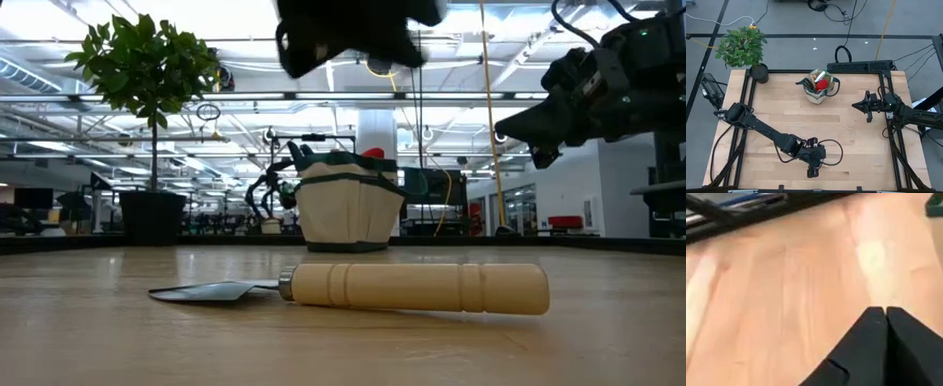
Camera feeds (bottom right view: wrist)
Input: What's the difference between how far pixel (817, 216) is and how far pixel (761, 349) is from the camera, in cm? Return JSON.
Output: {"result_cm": 26.8}
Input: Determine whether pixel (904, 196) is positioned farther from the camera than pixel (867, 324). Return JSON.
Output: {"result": true}
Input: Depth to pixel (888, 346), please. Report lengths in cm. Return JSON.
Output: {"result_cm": 8.4}
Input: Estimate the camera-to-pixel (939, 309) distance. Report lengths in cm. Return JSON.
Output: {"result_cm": 36.8}
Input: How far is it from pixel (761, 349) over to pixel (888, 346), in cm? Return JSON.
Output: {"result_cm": 33.1}
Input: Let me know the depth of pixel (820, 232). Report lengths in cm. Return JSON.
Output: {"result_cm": 61.1}
